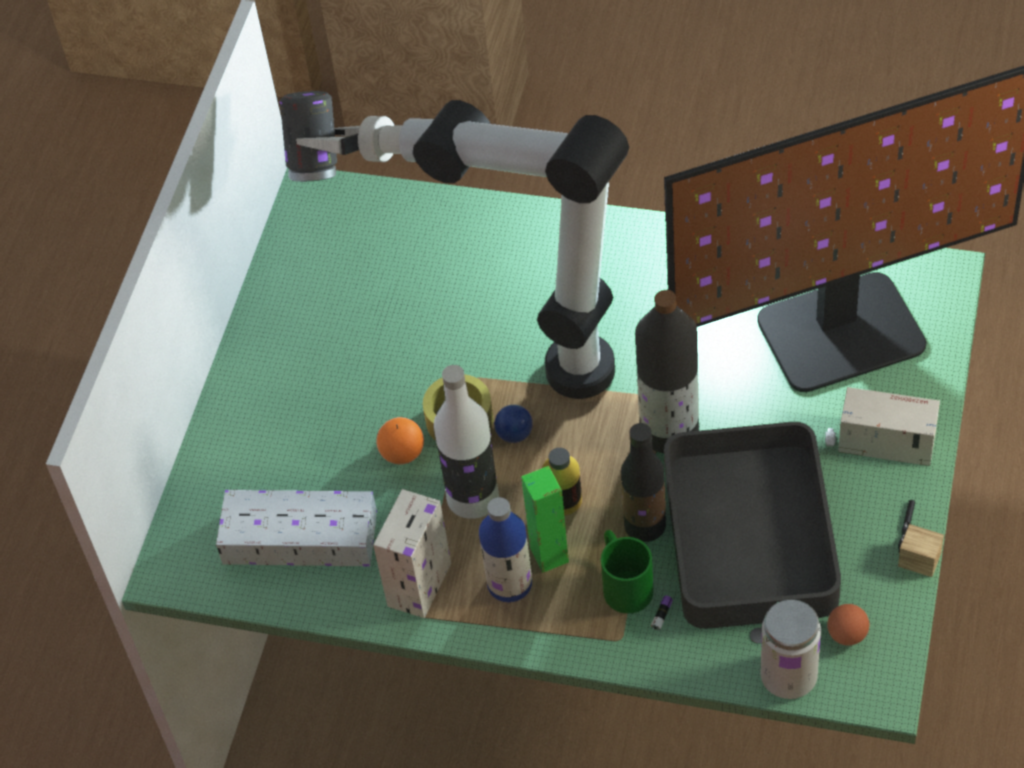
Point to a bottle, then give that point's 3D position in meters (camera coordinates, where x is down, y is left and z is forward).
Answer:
(505, 552), at (0.229, 0.009, 3.069)

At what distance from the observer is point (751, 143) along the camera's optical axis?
456.9 centimetres

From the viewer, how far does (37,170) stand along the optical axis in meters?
4.672

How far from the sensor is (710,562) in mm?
3187

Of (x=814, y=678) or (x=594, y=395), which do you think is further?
(x=594, y=395)

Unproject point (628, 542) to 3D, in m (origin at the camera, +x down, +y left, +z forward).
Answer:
(0.219, -0.161, 3.125)

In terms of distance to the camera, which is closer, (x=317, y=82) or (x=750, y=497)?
(x=750, y=497)

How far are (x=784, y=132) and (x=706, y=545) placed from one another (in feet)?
5.202

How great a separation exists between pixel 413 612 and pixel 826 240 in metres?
0.788

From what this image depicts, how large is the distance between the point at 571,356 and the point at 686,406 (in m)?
0.205

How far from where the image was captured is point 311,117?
3.252 m

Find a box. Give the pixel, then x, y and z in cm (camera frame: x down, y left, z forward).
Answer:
(888,426), at (6.0, -53.6, 321.1)

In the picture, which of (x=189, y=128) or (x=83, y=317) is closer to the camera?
(x=189, y=128)

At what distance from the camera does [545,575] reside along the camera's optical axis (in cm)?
319.6

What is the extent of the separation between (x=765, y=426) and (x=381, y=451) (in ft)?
1.835

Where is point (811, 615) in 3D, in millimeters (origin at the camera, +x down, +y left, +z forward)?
(304, -393, 2962)

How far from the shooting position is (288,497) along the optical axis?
10.651 ft

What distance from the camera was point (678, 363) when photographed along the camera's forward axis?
3130 millimetres

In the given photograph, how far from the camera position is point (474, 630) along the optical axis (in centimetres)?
315.4
